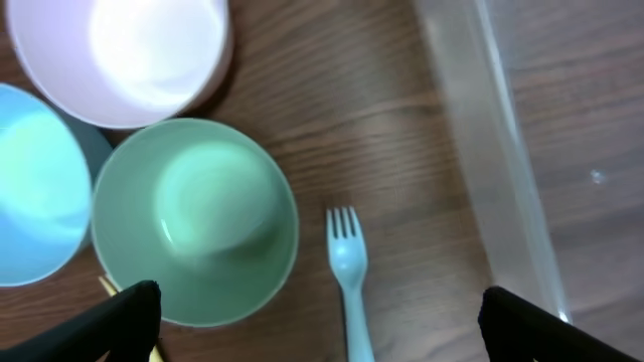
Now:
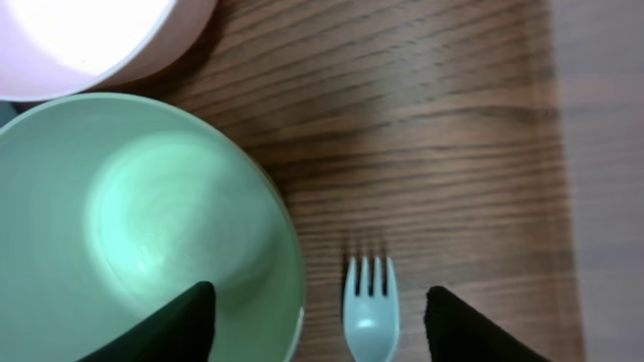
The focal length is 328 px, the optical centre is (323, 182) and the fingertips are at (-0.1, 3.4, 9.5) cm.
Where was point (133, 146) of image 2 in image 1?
[188, 151]
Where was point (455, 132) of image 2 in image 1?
[384, 125]
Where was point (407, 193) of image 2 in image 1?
[359, 167]
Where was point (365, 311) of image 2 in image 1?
[342, 248]
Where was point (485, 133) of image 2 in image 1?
[403, 123]
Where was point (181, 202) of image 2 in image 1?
[217, 187]
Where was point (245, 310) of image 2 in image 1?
[255, 258]
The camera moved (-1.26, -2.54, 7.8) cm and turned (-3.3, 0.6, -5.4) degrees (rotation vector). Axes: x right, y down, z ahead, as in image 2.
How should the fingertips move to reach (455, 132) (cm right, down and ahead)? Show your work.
Match in image 1: (384, 125)
Lens distortion: small
Corrected for the turn = (384, 125) rotated by (3.3, -0.6, 5.4) degrees = (387, 111)
Parallax in x = 387 - 455 = -68 px
Pixels from centre = 387 - 323 = 64 px
Depth = (focal length * move right - pixels from centre * move ahead) / parallax = (328 * (-1.26) - 64 * 7.8) / (-68) = (-413.28 - 499.2) / (-68) = -912.48 / (-68) = 13.4 cm
Right of the camera = (x - centre x) * depth / focal length = (455 - 323) * 13.4 / 328 = 5.4 cm
Down from the camera = (y - centre y) * depth / focal length = (132 - 182) * 13.4 / 328 = -2.0 cm
From the fingertips = (right, down, depth) - fingertips = (5.4, -2.0, 13.4) - (-0.1, 3.4, 9.5) = (5.5, -5.4, 3.9) cm
Between the fingers? no
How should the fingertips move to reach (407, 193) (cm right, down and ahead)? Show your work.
Match in image 1: (359, 167)
Lens distortion: small
Corrected for the turn = (359, 167) rotated by (3.3, -0.6, 5.4) degrees = (358, 151)
Parallax in x = 358 - 407 = -49 px
Pixels from centre = 358 - 323 = 35 px
Depth = (focal length * move right - pixels from centre * move ahead) / parallax = (328 * (-1.26) - 35 * 7.8) / (-49) = (-413.28 - 273) / (-49) = -686.28 / (-49) = 14.0 cm
Right of the camera = (x - centre x) * depth / focal length = (407 - 323) * 14.0 / 328 = 3.6 cm
Down from the camera = (y - centre y) * depth / focal length = (193 - 182) * 14.0 / 328 = 0.5 cm
From the fingertips = (right, down, depth) - fingertips = (3.6, 0.5, 14.0) - (-0.1, 3.4, 9.5) = (3.7, -2.9, 4.5) cm
Between the fingers? no
